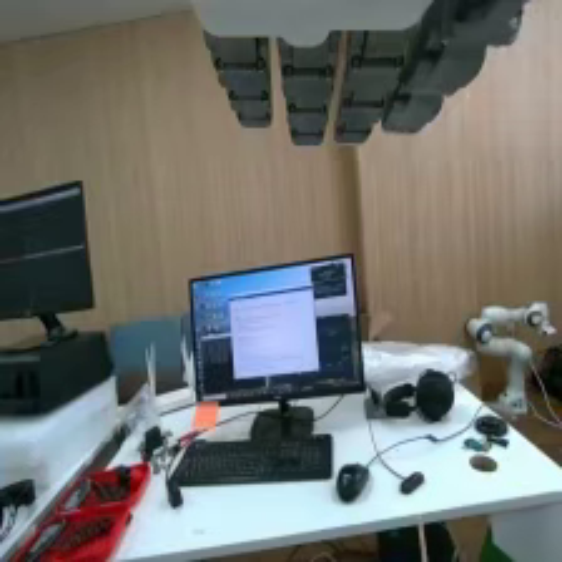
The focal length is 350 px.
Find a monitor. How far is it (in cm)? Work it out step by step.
Location: (282, 334)
Edge pixels: (193, 353), (358, 340)
Apparent span = √((358 − 193)² + (353 − 340)²) = 166 px
Physical span ≈ 52.2 cm
Distance = focal length × physical span / apparent span = 350 × 52.2 / 166 = 110.1 cm
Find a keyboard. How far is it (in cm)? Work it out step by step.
Location: (206, 462)
Edge pixels: (178, 466), (331, 456)
Apparent span = √((331 − 178)² + (466 − 456)²) = 153 px
Physical span ≈ 42.4 cm
Distance = focal length × physical span / apparent span = 350 × 42.4 / 153 = 97.0 cm
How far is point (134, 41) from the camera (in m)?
2.54
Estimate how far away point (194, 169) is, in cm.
260.8
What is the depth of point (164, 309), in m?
2.67
